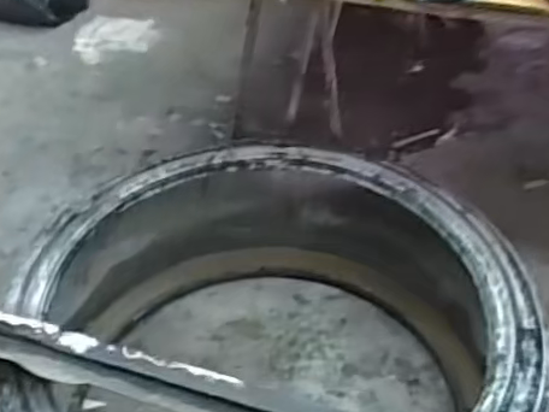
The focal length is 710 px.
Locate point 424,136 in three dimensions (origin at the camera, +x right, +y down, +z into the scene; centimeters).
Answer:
(29.4, -13.6, 138.7)

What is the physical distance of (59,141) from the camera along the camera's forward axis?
4.638 ft

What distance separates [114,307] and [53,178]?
375 millimetres

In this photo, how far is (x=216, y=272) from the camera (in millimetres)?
1120

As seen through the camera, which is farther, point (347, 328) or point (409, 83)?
point (409, 83)

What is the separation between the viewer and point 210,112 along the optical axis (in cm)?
147.1

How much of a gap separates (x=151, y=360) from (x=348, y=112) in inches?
39.47

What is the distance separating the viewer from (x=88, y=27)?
176.9cm

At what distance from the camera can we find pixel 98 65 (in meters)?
1.635

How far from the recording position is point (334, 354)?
40.79 inches

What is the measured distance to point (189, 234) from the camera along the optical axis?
108.7 cm

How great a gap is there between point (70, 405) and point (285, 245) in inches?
15.71

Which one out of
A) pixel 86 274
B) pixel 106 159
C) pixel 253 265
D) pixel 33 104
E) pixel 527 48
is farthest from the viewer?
pixel 527 48

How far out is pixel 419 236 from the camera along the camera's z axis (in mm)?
1067

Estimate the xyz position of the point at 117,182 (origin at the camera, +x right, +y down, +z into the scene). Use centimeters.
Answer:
(-20.9, -3.1, 93.7)

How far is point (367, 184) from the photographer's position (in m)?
0.966

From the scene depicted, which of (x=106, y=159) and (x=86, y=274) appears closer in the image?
(x=86, y=274)

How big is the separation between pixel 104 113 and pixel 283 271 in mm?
599

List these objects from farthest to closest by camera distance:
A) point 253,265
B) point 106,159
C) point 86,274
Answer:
point 106,159
point 253,265
point 86,274

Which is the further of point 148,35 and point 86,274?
point 148,35

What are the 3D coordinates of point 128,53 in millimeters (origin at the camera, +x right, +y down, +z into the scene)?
(-349, -363, 1678)

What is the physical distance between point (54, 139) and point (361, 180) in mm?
725

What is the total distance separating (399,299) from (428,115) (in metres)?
0.532
